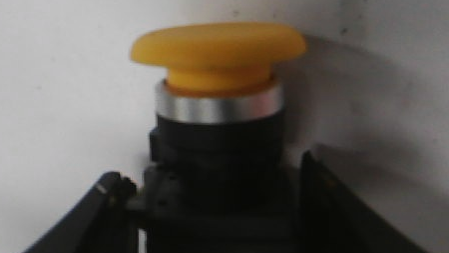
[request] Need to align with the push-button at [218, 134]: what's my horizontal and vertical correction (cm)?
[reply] Left 0.1 cm, up 2.4 cm
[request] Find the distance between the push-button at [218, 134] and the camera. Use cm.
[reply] 10.0 cm
